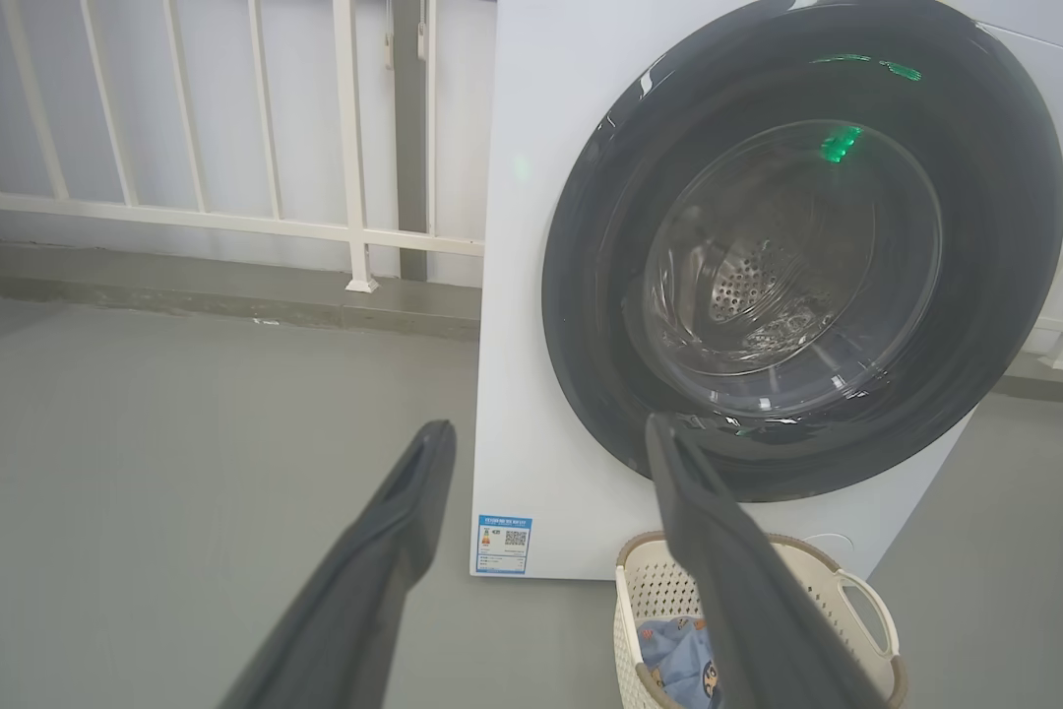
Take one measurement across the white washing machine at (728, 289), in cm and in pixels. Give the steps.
Actual size ≈ 52.7 cm
Edge pixels: (484, 289), (1046, 289)
Size in pixels = 1046 − 484 = 562 px
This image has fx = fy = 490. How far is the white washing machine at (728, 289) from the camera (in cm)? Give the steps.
Distance from the camera = focal length × actual size / size in pixels = 490 × 52.7 / 562 = 45.9 cm
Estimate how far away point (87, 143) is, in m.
1.065
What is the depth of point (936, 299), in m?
0.472
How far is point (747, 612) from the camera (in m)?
0.065
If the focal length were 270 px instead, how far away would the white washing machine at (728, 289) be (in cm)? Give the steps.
Distance from the camera = focal length × actual size / size in pixels = 270 × 52.7 / 562 = 25.3 cm
